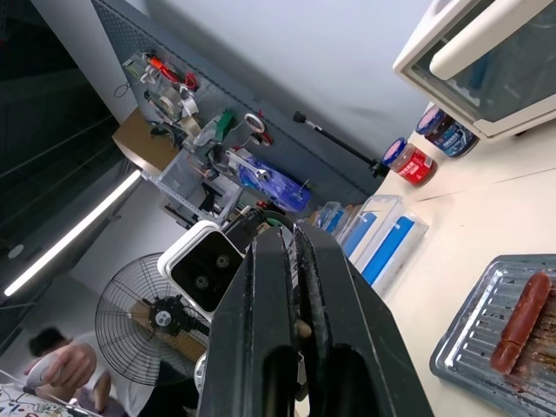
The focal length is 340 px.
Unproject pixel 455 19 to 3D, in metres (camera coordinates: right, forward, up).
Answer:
(0.184, 0.340, 0.191)

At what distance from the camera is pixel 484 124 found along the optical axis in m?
0.453

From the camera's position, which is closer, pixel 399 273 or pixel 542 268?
pixel 542 268

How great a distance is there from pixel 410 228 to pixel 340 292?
485mm

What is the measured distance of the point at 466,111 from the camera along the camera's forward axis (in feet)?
1.491

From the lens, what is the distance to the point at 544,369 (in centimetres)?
24.4

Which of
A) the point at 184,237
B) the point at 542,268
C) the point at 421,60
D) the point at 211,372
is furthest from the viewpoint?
the point at 421,60

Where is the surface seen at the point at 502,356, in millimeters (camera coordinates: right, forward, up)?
(178, 260, -115)

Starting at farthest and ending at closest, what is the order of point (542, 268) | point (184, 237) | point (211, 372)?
1. point (542, 268)
2. point (184, 237)
3. point (211, 372)

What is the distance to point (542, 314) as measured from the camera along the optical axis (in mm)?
269

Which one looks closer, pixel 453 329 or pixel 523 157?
pixel 453 329

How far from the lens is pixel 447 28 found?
1.165ft

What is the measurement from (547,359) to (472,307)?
0.087 meters

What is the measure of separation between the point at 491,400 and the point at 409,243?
0.899 feet

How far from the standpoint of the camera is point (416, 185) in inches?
25.64

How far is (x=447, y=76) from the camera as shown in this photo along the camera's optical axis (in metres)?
0.364

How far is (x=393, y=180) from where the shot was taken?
767 millimetres

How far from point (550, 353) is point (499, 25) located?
0.260m

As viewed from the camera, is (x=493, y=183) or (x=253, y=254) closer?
(x=253, y=254)

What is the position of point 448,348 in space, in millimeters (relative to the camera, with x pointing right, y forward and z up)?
(168, 322, -135)

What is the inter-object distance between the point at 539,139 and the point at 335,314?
19.42 inches

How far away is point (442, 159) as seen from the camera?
0.631 metres
